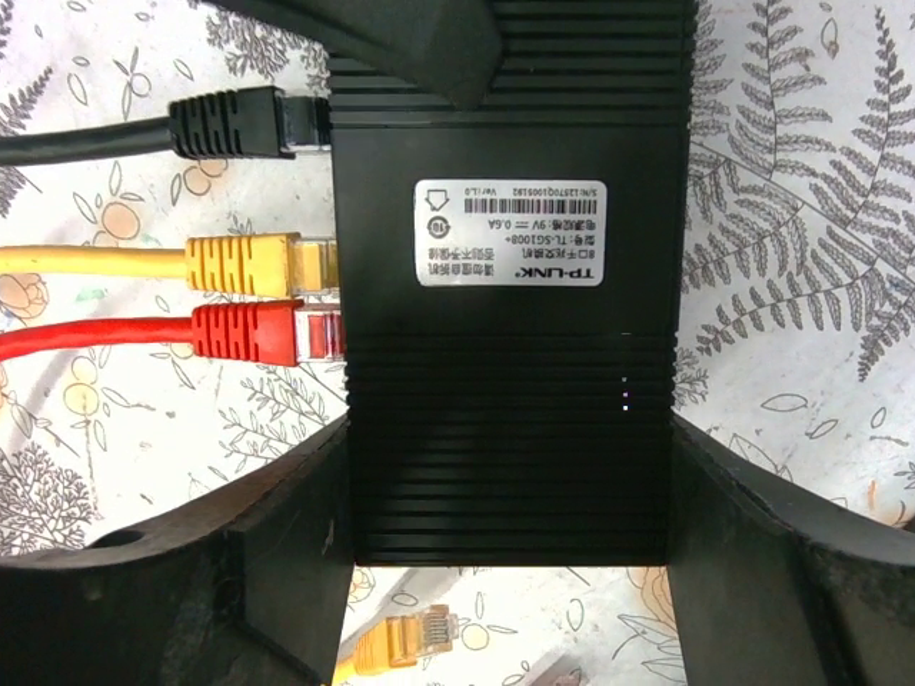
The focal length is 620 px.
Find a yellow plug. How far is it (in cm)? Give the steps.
Position in the image: (412, 636)
Endpoints: (349, 656), (455, 626)
Size in pixels = √((455 - 349)² + (656 - 626)²) = 110 px
Real size ≈ 3.5 cm
Depth = focal length · real size / size in pixels = 620 · 3.5 / 110 = 19.7 cm
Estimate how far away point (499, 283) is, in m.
0.122
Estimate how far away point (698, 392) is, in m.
0.179
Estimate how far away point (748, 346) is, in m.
0.175
